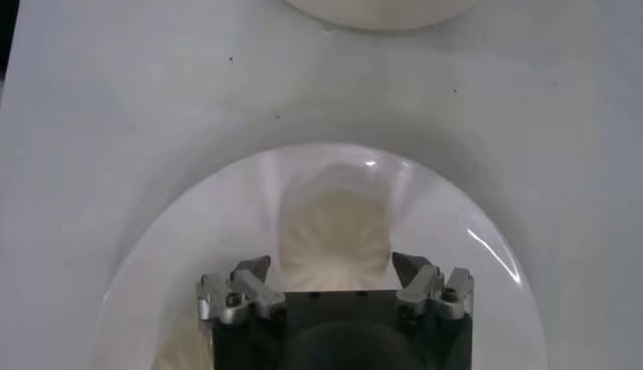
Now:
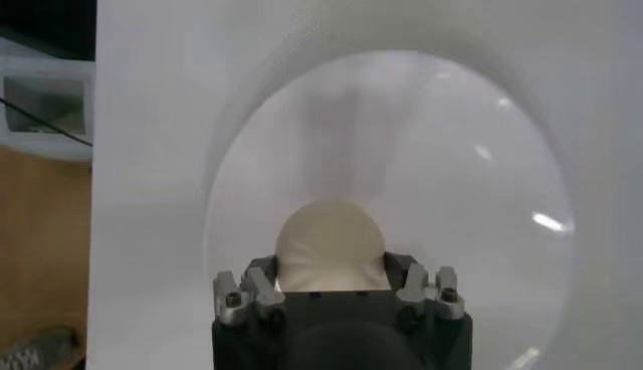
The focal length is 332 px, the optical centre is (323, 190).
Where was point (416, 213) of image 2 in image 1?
hidden
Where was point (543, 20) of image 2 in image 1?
[515, 111]
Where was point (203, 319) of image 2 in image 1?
out of view
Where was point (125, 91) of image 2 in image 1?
[27, 165]
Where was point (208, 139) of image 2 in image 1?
[120, 225]
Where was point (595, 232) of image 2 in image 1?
[572, 357]
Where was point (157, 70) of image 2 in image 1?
[69, 143]
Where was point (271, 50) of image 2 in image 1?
[205, 128]
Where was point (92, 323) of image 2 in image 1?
out of view
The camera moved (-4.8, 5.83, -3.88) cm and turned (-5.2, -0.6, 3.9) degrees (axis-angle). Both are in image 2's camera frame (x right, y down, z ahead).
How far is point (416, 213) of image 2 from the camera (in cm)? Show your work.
In image 1: hidden, so can't triangulate
Estimated depth ≈ 30.1 cm
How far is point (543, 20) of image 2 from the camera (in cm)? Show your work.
In image 1: (515, 111)
Lens distortion: small
Corrected for the turn = (515, 111) rotated by (5.2, 0.6, -3.9) degrees = (518, 64)
Disparity in y = 64 - 20 = 44 px
Pixels from centre = 64 - 190 = -126 px
Depth = (focal length · move down - pixels from centre · move ahead) / disparity = (332 · 5.83 - (-126) · (-3.88)) / 44 = (1935.56 - 488.88) / 44 = 1446.68 / 44 = 32.9 cm
